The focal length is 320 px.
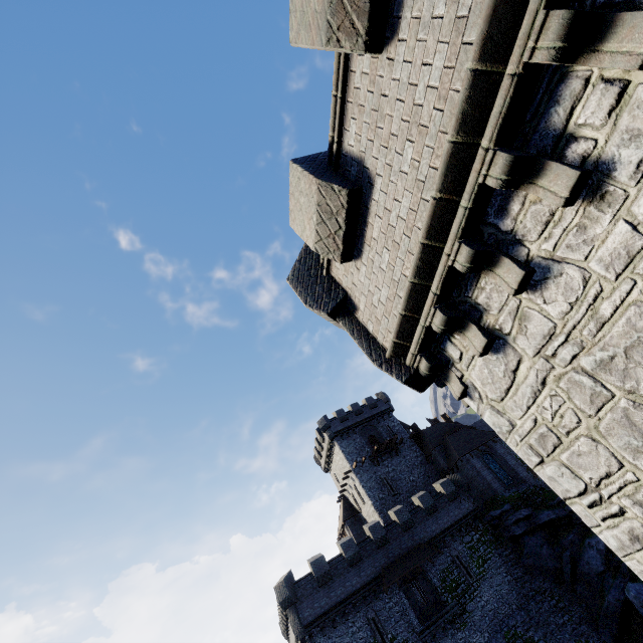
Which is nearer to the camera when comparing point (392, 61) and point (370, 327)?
point (392, 61)

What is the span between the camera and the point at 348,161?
5324mm

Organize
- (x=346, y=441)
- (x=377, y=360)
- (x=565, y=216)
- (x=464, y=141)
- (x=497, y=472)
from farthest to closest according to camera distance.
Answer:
(x=346, y=441) > (x=497, y=472) > (x=377, y=360) > (x=464, y=141) > (x=565, y=216)

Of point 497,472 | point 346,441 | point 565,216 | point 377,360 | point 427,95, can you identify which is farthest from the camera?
point 346,441

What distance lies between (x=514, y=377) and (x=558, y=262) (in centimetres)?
151

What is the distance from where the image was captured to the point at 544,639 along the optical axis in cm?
2525

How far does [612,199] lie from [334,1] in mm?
3885

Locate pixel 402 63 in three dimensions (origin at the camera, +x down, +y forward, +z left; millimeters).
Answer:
(-3081, 3844, -967)

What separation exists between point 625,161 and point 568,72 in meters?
0.93

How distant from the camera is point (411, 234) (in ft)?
14.6

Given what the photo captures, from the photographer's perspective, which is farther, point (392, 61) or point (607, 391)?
point (392, 61)

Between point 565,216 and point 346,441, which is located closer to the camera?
point 565,216

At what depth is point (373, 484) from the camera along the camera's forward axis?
3938 centimetres

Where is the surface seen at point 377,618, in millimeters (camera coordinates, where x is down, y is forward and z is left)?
(23880, 25859, -4485)

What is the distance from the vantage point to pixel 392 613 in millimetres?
26266

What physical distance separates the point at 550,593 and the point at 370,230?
3820 centimetres

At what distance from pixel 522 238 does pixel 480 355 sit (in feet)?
5.00

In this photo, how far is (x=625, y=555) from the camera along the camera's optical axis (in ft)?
11.5

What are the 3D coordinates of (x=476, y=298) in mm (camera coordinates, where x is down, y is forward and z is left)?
(-297, 4223, -2039)

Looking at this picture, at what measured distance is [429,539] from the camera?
3006cm

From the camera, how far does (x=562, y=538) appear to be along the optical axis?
29547 mm

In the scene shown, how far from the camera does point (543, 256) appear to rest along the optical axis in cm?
335

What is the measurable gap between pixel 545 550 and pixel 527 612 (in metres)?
5.22
